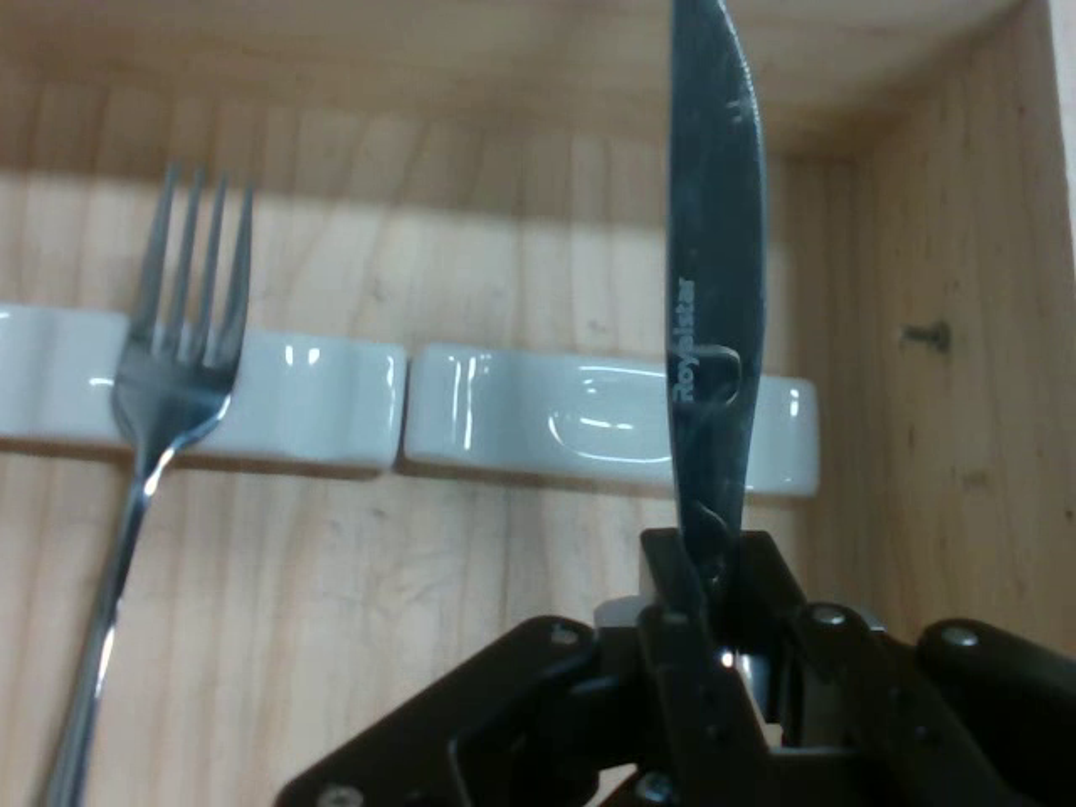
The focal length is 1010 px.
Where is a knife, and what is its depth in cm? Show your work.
Pixel: (717, 301)
Opposite edges: (668, 300), (764, 302)
Span in the image = sqrt((764 - 668)^2 + (302 - 300)^2) = 96 px
Physical span: about 1.6 cm
Distance from the camera = focal length * physical span / span in the image = 1010 * 1.6 / 96 = 16.8 cm
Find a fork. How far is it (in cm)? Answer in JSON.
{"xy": [170, 379], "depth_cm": 25.7}
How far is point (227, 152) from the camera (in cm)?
28.7
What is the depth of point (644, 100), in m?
0.29
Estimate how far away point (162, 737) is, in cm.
25.0
